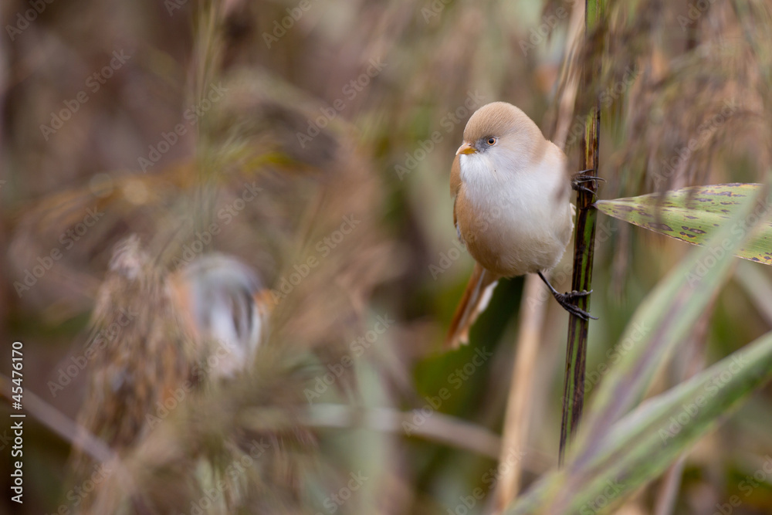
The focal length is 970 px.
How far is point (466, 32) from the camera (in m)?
0.495
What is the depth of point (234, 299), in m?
0.527
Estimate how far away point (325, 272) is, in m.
0.416
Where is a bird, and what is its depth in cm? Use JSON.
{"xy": [508, 208], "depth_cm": 38.4}
